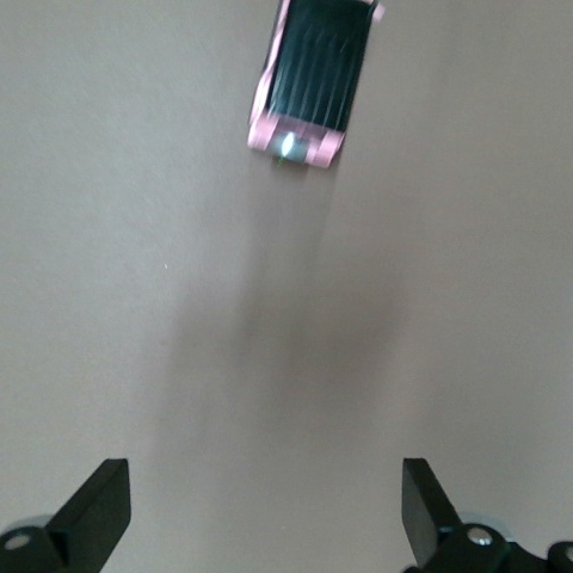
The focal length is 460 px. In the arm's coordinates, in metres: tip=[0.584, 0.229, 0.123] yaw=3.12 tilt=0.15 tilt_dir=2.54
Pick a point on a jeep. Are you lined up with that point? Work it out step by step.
Jeep: pixel (313, 78)
Going straight down, the gripper lands at: (254, 357)
Gap right in the picture: about 0.038 m
Gap up in the picture: about 0.165 m
Picture right, in the arm's axes = (cos(yaw), sin(yaw)) = (cos(3.12), sin(3.12)) = (-1.000, 0.022)
Picture up, in the arm's axes = (-sin(yaw), cos(yaw)) = (-0.022, -1.000)
Move = gap right * picture right + gap up * picture up = 0.038 * (-1.000, 0.022) + 0.165 * (-0.022, -1.000) = (-0.042, -0.164) m
New position = tip + move = (0.584, 0.229) + (-0.042, -0.164) = (0.542, 0.065) m
Distance to move = sqrt((-0.042)^2 + (-0.164)^2) = 0.169 m
Lined up (within 0.02 m)? 0.169 >= 0.02, so no
